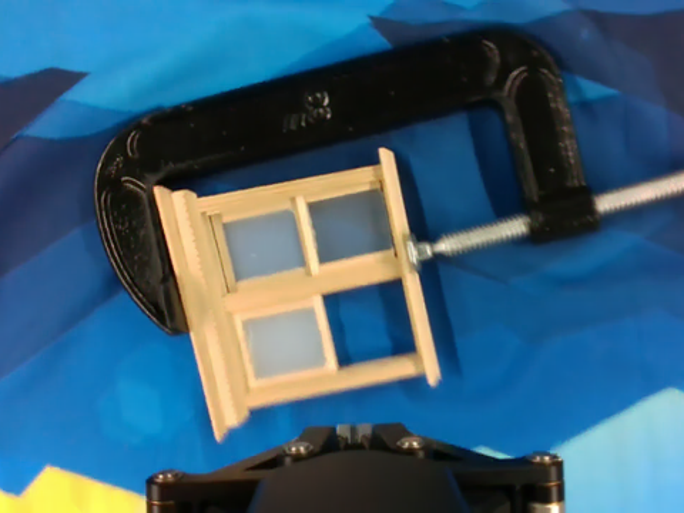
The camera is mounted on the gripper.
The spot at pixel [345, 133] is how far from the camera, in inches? Somewhere near 15.8 inches.
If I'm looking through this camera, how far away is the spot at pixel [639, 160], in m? Roughly 0.393 meters from the viewpoint.
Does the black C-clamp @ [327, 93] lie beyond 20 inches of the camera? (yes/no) No
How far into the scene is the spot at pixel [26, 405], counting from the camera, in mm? I'd estimate 447 millimeters.
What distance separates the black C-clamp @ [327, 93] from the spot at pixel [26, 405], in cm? Around 29.3 centimeters.
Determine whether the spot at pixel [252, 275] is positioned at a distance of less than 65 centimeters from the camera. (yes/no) Yes
